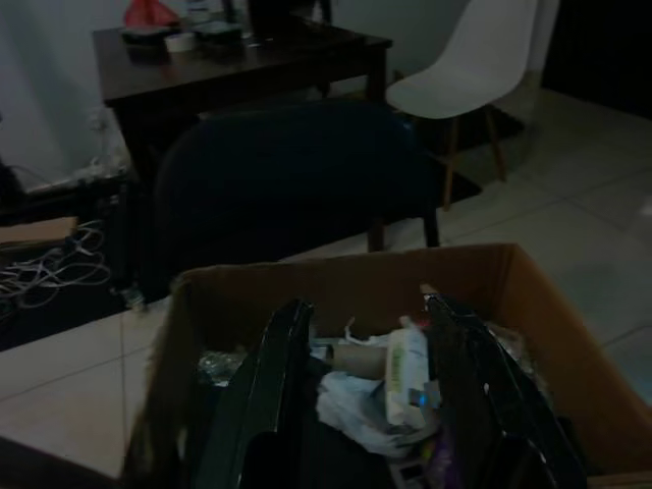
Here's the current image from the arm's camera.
Prompt: Camera distance of the surface at 601,379?
Response: 423 millimeters

Prompt: Camera distance of the surface at 411,140?
Response: 622 millimeters

Prompt: Camera distance of the surface at 68,266?
Response: 1430 millimeters

Prompt: Camera distance of the surface at 202,61?
Response: 987 millimeters

Prompt: Camera distance of the surface at 420,362?
Response: 504 millimeters

Prompt: Camera distance of the surface at 223,396?
Response: 78 millimeters

